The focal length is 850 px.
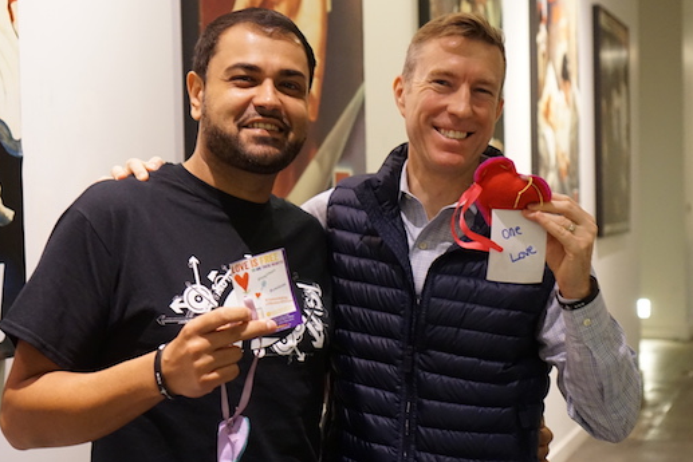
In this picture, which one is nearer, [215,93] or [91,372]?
[91,372]

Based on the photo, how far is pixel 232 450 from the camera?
5.03 ft

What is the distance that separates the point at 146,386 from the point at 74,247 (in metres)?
0.30

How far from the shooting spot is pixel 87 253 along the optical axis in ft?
4.93

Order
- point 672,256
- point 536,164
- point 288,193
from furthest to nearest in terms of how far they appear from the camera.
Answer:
point 672,256
point 536,164
point 288,193

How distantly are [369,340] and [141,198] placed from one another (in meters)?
0.56

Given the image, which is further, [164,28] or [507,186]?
[164,28]

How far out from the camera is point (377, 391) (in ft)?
5.90

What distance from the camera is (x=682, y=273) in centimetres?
1025

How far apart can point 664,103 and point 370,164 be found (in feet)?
25.4

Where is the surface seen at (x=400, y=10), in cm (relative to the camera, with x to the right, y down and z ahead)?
(23, -95, 368)

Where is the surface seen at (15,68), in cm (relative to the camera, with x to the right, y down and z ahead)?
(-70, -35, 183)

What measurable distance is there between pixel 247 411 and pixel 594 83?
201 inches

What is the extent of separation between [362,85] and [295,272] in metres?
1.63

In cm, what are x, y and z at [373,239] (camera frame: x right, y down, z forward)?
(6, 2, 187)

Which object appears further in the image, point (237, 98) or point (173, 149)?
point (173, 149)

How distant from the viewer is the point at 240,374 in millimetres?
1626

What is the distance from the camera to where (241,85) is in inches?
67.5

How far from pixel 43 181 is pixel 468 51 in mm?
999

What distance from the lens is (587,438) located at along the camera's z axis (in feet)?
19.6

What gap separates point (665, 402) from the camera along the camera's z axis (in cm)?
709

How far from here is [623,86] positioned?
6826mm

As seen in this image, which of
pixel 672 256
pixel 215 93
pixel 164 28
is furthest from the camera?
pixel 672 256
